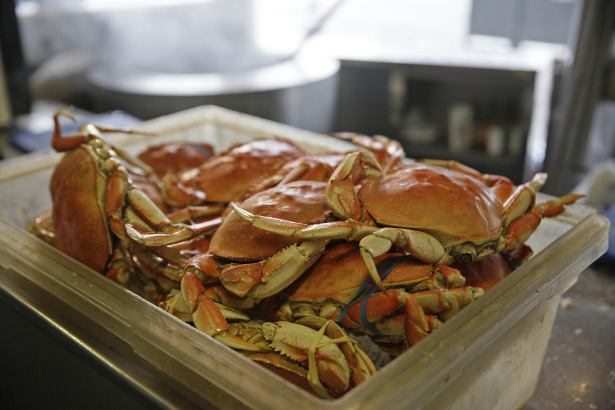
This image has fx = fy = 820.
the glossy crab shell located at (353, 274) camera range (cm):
87
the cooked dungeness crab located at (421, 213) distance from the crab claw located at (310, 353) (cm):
20
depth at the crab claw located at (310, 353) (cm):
82
